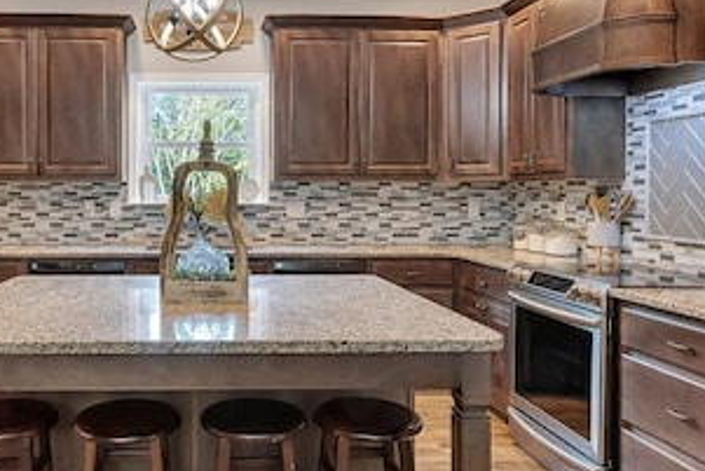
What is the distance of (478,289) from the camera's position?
435 cm

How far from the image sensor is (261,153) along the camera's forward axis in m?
4.90

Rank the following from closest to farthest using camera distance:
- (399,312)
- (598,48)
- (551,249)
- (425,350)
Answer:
(425,350) → (399,312) → (598,48) → (551,249)

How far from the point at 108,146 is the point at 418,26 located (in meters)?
2.29

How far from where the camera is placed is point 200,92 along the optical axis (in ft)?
15.7

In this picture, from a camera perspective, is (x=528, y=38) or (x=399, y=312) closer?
(x=399, y=312)

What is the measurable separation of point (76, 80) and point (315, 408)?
306 centimetres

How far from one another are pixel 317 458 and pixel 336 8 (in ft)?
11.6

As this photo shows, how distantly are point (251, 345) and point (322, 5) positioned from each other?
12.4 ft

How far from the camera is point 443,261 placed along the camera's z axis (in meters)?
4.59

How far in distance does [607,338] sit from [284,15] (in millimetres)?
2902

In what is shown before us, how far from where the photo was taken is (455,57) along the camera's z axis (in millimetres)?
4716

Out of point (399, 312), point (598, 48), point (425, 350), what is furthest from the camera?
point (598, 48)

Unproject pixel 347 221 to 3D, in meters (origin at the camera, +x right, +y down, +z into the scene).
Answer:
(-0.07, -0.12, 5.03)

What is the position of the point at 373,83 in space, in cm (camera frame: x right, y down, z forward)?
(12, -106, 467)

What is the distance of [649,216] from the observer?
12.3 ft

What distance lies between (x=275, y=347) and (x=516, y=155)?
3094 mm

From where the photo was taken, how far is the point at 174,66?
4708 mm

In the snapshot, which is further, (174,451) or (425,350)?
(174,451)

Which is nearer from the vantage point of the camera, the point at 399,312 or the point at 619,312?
the point at 399,312

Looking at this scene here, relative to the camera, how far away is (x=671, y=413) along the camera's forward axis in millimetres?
2713

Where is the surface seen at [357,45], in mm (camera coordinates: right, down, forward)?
(11, -1324, 4641)

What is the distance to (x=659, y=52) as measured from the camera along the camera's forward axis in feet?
9.24
